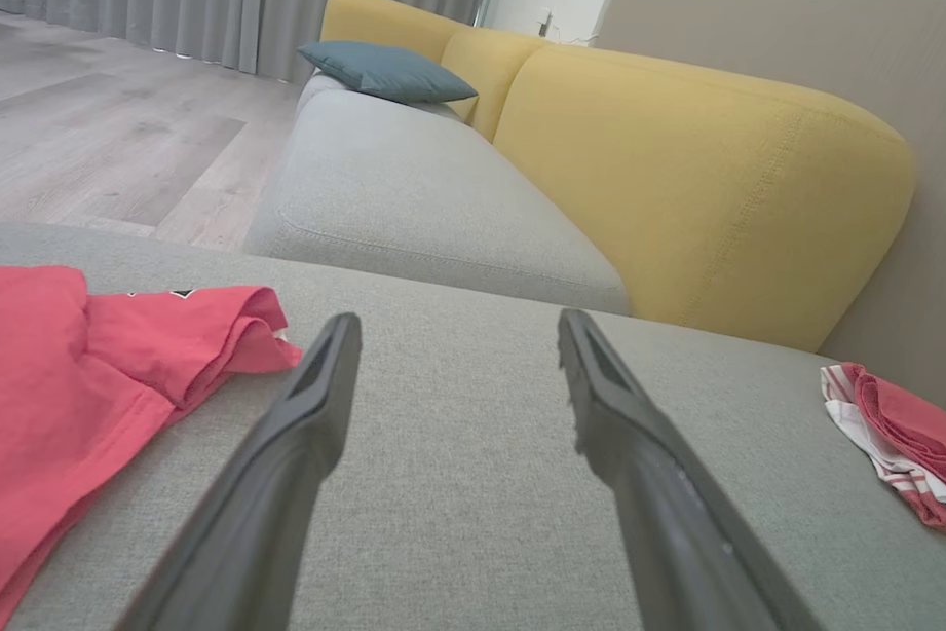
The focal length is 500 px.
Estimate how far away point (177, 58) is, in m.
3.157
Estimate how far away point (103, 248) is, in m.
0.399
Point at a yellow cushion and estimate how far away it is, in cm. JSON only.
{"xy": [731, 180], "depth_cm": 68.7}
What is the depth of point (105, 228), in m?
1.114
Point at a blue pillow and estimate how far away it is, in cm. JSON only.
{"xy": [385, 72], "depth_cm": 162.8}
